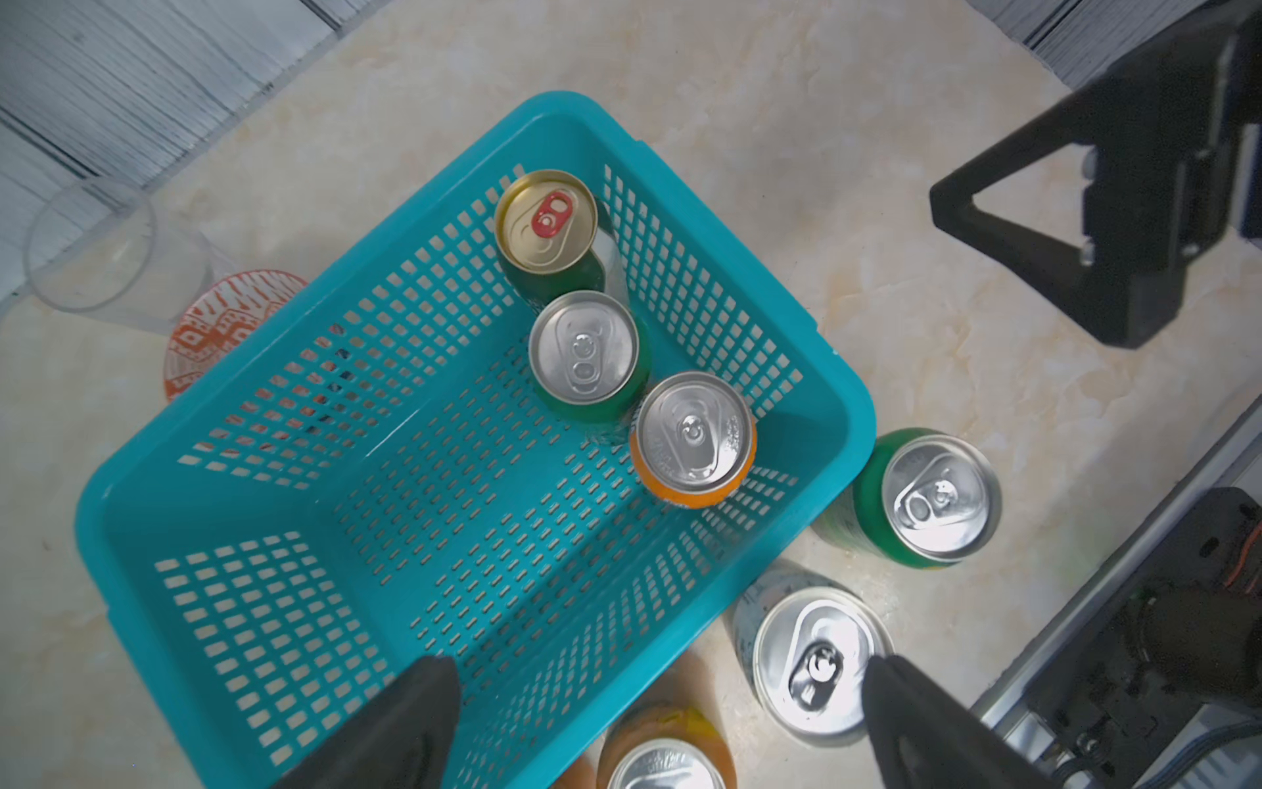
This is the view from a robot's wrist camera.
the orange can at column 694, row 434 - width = 5.7 cm
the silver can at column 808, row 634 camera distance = 16.7 cm
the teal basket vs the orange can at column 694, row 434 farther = the teal basket
